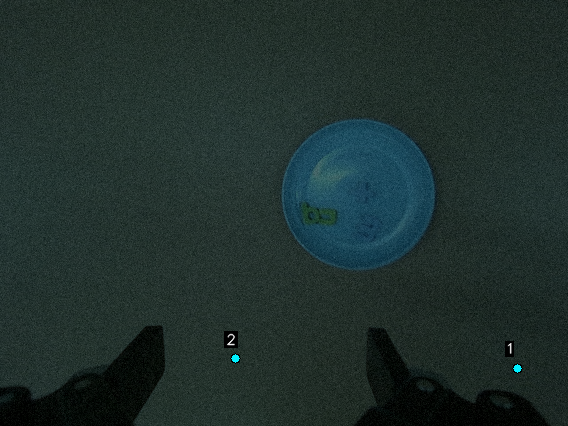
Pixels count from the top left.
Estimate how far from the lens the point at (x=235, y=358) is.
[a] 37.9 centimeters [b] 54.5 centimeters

b

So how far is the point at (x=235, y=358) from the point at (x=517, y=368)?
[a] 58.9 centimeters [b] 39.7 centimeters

b

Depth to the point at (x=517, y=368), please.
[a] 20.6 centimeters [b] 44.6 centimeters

b

